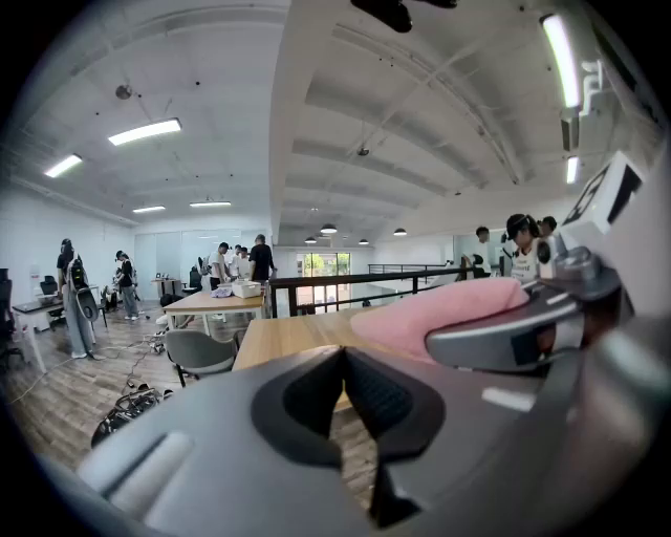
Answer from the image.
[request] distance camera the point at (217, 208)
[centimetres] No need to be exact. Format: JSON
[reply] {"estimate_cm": 441}
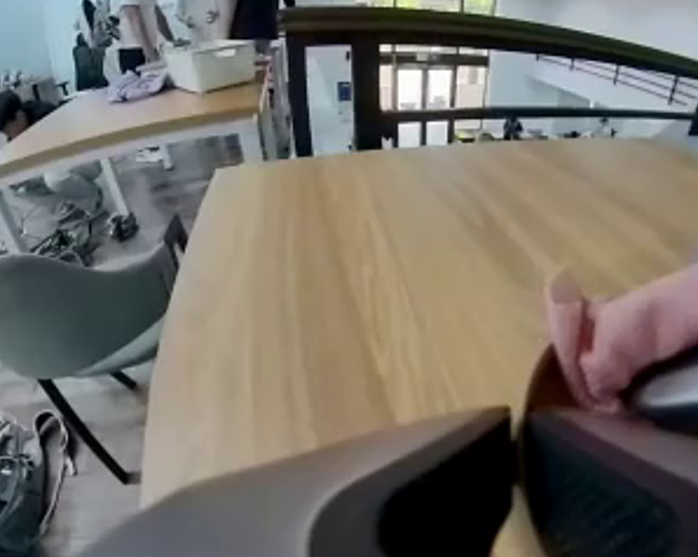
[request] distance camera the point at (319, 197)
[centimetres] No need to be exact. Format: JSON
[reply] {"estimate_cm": 55}
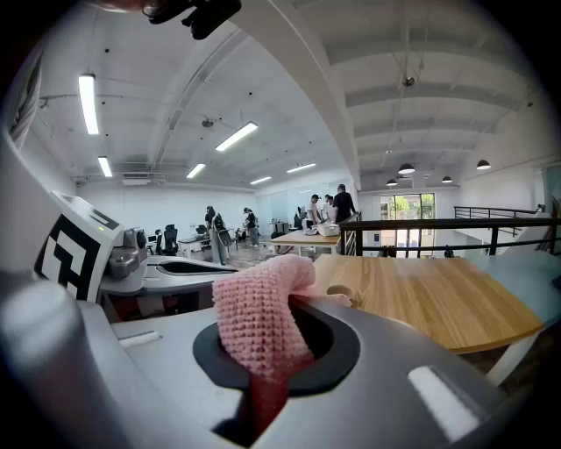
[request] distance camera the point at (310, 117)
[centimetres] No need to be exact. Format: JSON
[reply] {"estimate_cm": 302}
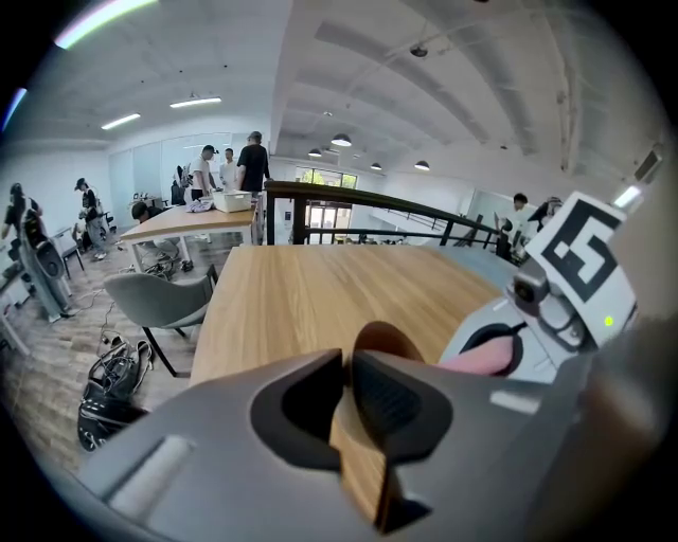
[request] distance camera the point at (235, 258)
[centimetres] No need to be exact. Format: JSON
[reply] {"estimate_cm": 51}
